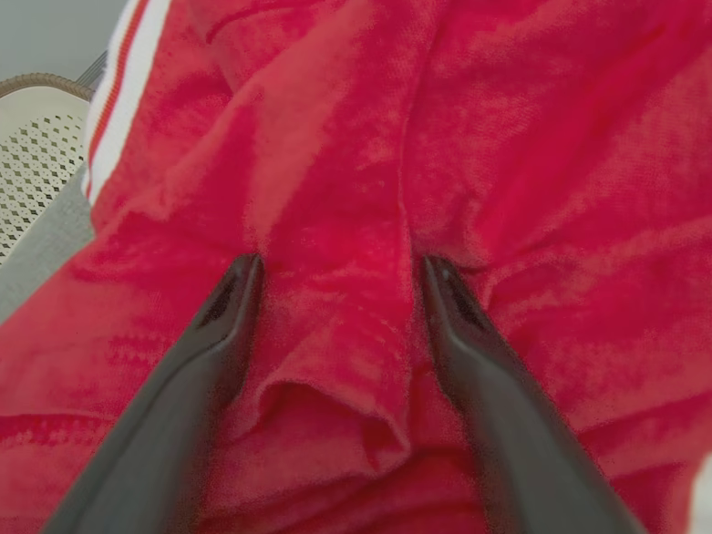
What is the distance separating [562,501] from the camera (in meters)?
0.06

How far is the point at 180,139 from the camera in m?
0.11

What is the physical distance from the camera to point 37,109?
43.0 cm

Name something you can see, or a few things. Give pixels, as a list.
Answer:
- red cloth (560, 115)

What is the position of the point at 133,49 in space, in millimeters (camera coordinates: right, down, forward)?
(-57, -56, 106)

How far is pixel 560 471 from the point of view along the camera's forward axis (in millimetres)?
66

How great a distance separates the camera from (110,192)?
109 mm

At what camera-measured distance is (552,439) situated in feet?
0.23

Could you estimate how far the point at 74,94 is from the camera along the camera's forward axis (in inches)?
16.78

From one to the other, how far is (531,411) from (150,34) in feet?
0.38

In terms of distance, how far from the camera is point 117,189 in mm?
109

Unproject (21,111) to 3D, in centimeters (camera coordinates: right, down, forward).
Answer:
(-35.2, -16.4, 42.7)
